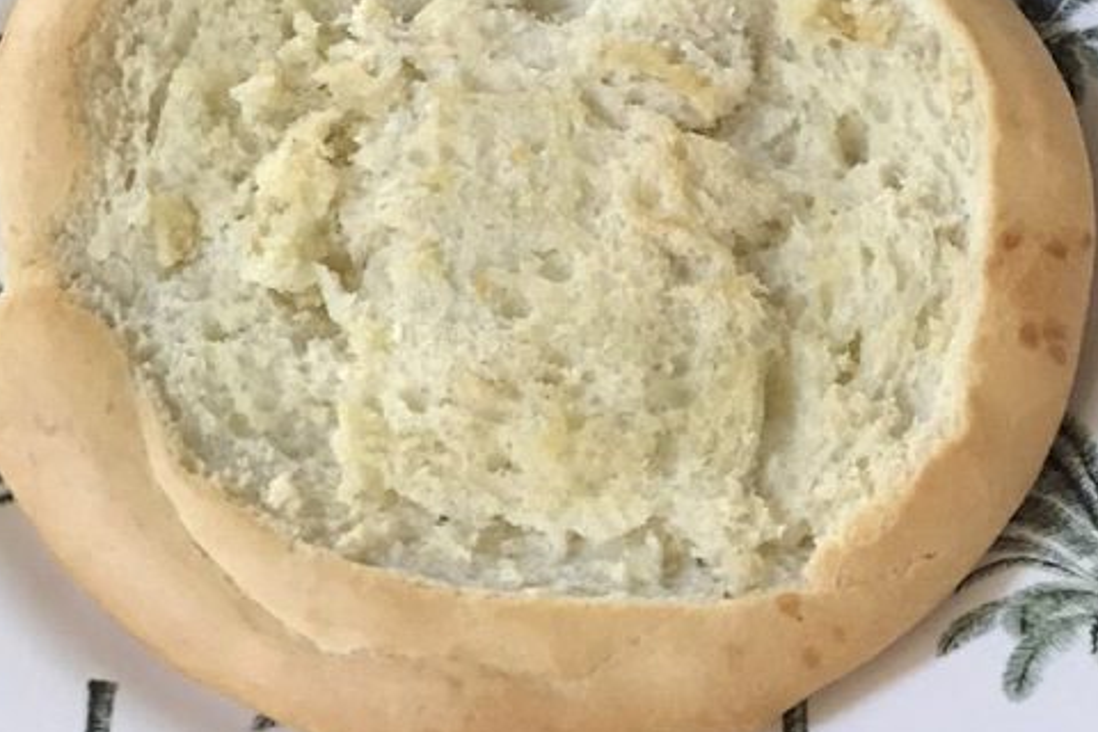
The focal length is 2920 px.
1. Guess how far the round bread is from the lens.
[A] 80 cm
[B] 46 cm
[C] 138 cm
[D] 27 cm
B
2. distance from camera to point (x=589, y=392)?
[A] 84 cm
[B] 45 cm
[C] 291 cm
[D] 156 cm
B
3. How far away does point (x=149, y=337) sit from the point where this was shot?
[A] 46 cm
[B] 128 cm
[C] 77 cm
A
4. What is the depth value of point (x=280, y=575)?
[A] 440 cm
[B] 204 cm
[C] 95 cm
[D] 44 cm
D
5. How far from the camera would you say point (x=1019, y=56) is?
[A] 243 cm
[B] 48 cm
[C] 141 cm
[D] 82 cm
B
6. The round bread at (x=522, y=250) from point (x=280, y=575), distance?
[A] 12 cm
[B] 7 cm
B
